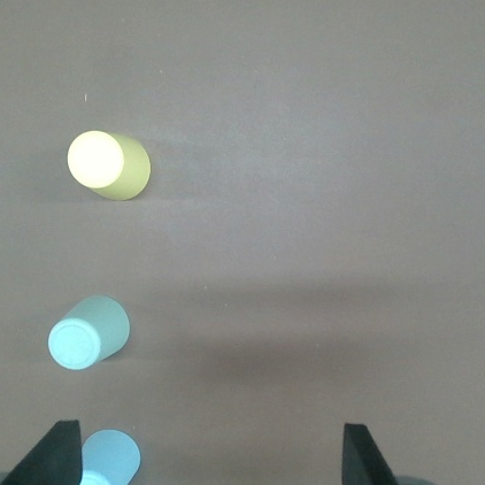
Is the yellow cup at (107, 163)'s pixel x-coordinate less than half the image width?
Yes.
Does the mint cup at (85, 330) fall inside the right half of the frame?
No.
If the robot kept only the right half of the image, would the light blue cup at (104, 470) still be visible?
No.
